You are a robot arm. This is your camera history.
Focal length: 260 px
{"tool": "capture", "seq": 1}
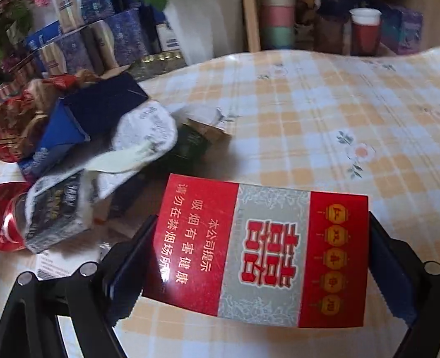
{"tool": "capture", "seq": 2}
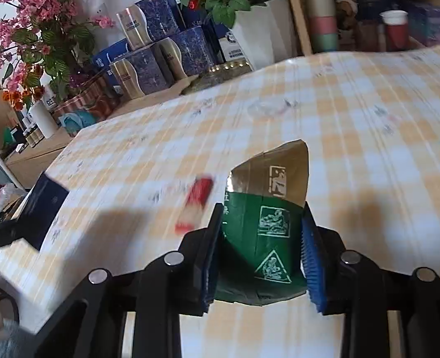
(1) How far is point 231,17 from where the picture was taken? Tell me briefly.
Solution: 43.1 centimetres or so.
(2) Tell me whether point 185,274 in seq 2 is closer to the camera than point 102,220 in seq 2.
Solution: yes
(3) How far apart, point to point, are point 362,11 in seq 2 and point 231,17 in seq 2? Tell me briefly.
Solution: Looks like 47.9 centimetres.
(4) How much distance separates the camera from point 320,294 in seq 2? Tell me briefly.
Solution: About 6.4 centimetres.
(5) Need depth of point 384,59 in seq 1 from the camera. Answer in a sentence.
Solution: Its depth is about 38.9 centimetres.
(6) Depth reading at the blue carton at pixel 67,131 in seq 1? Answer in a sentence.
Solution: I'd estimate 17.9 centimetres.
